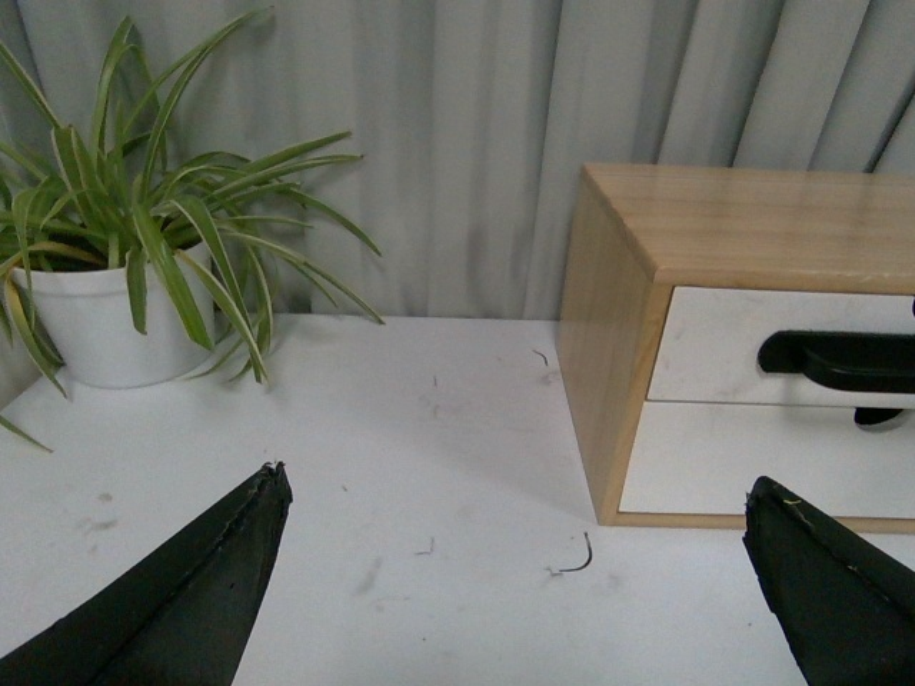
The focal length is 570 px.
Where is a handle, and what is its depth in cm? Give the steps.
Location: (842, 358)
Endpoints: (835, 390), (837, 332)
Size in pixels = √((837 - 835)² + (390 - 332)²) = 58 px
True size ≈ 3.5 cm
Depth = focal length · true size / size in pixels = 570 · 3.5 / 58 = 34.4 cm
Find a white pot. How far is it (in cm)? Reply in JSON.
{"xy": [102, 322], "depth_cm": 50.1}
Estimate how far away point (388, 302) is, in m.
0.701
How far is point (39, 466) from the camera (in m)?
0.463
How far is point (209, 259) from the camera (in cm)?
52.1
